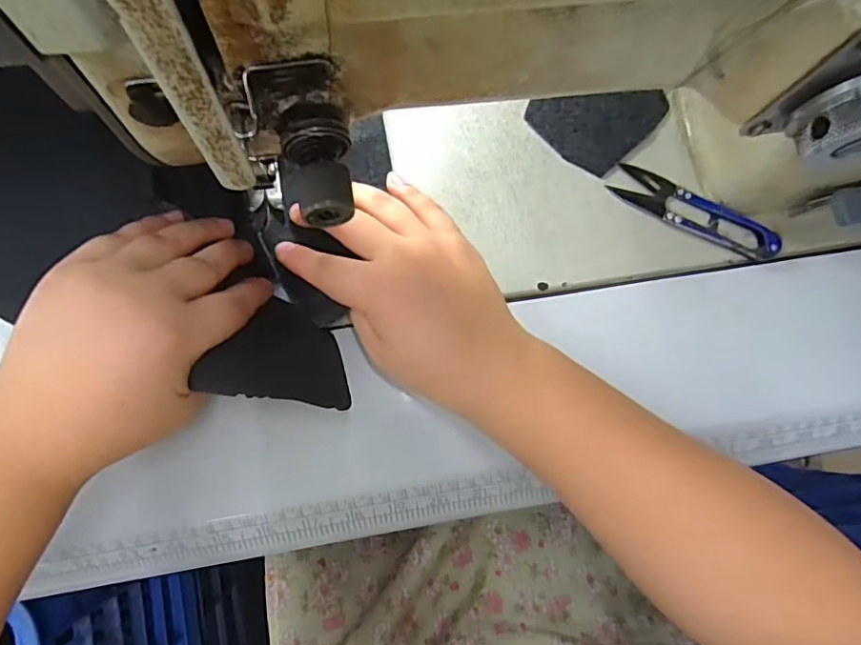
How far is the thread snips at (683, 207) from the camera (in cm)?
32.4
